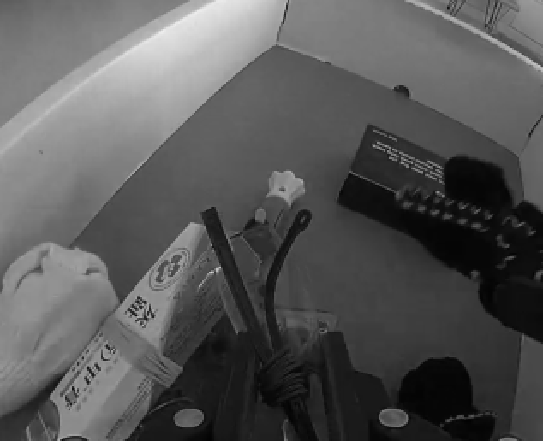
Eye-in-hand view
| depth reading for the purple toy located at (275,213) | 0.241 m. |
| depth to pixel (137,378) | 0.146 m. |
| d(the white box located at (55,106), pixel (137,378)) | 0.133 m. |
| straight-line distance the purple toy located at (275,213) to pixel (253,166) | 0.054 m. |
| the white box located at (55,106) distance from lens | 0.163 m. |
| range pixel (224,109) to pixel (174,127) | 0.051 m. |
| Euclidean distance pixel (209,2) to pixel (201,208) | 0.150 m. |
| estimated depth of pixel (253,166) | 0.280 m. |
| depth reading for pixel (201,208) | 0.250 m. |
